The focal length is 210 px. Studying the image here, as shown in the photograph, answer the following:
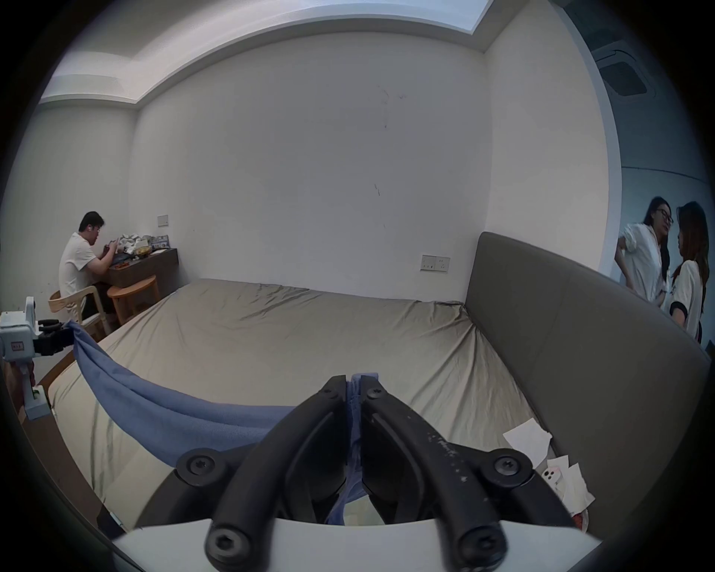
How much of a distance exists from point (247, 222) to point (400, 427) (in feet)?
4.76

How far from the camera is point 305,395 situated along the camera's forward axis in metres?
0.59

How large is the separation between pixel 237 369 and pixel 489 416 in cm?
87.1

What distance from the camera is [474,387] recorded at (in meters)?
0.63

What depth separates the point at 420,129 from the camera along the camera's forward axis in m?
0.95

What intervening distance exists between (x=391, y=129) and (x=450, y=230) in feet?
2.23

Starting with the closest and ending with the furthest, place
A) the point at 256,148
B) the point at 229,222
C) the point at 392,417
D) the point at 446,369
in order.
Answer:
the point at 392,417
the point at 446,369
the point at 256,148
the point at 229,222

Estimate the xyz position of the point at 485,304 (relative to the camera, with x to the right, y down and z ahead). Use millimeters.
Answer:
(672, 96, 982)

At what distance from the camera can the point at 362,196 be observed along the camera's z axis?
3.695ft

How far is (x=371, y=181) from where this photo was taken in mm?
1090

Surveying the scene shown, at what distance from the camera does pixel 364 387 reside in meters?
0.09

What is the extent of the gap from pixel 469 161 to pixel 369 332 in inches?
44.03

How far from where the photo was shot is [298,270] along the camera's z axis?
1.31 meters

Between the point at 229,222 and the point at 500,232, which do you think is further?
the point at 229,222

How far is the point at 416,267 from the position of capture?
4.076 feet

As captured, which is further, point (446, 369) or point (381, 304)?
point (381, 304)

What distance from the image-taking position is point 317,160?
1067mm

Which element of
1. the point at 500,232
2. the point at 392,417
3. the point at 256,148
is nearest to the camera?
the point at 392,417

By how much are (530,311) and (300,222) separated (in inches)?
49.09

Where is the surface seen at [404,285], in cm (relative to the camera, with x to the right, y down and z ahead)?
(29.3, -0.4, 129.1)

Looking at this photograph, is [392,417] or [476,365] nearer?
[392,417]

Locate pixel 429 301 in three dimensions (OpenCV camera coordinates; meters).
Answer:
(0.463, 0.096, 1.313)

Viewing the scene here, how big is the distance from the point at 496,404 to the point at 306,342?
76.6 cm
